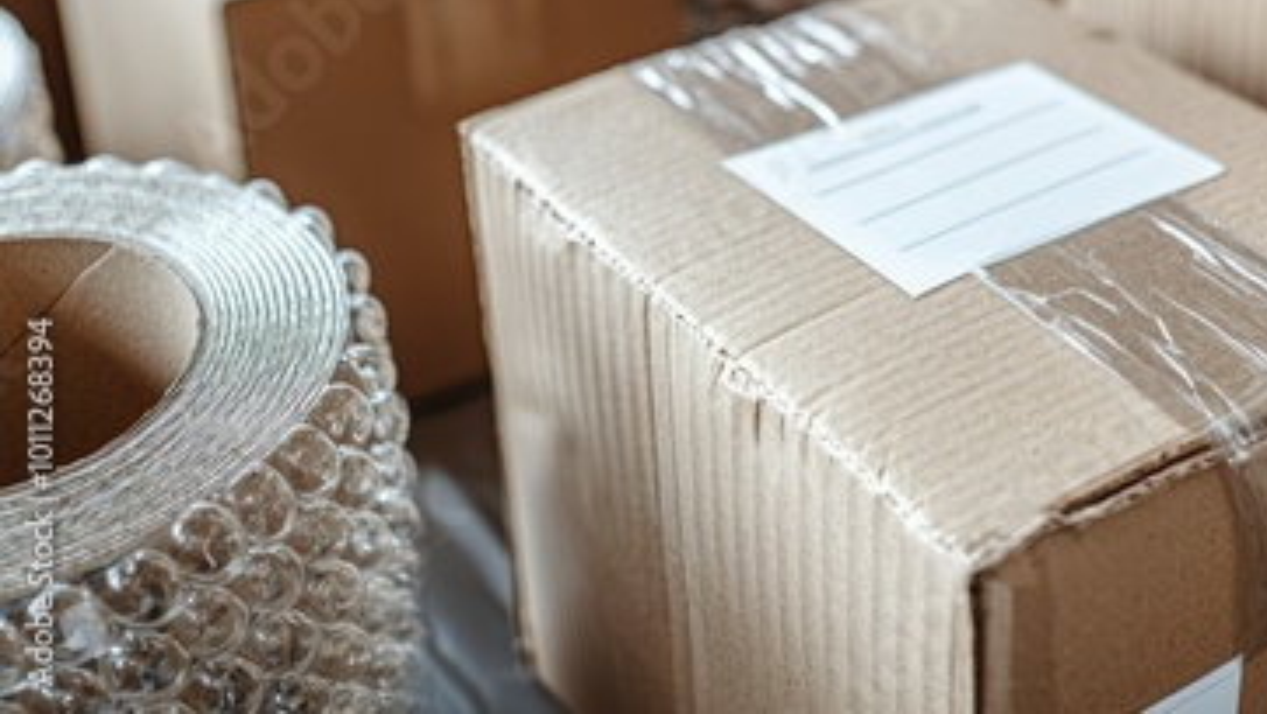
**Question:** How long is the small white label on box located at (x=971, y=173), as best you can tell in mm?
**Answer:** Approx. 135 millimeters.

**Question:** Distance of the small white label on box located at (x=971, y=173) from the lens in mm?
**Answer:** Approx. 886 millimeters.

**Question:** Which sits closer to the camera, the cardboard box located at (x=355, y=8) or the clear packing tape located at (x=1125, y=316), in this frame?
**Answer:** The clear packing tape.

**Question:** What distance separates the clear packing tape located at (x=1125, y=316) from the cardboard box located at (x=355, y=8) in mm?
**Answer:** Approx. 353 millimeters.

